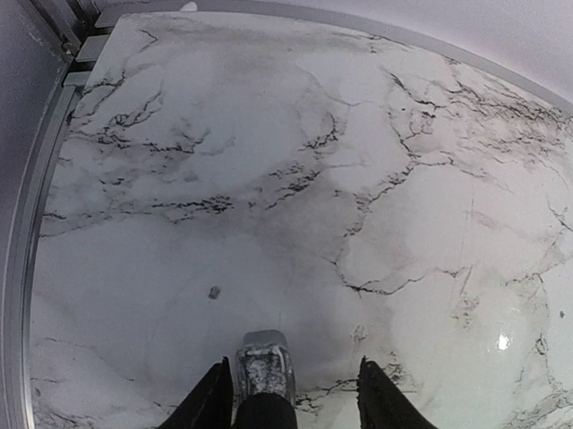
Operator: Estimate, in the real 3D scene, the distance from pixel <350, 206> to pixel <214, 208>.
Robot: 5.3 cm
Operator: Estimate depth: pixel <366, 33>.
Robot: 13.4 cm
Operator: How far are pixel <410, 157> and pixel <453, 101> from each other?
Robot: 4.6 cm
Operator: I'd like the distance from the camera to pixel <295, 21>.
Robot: 13.2 cm
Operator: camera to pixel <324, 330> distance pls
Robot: 10.8 cm
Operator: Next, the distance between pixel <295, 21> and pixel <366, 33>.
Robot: 3.8 cm
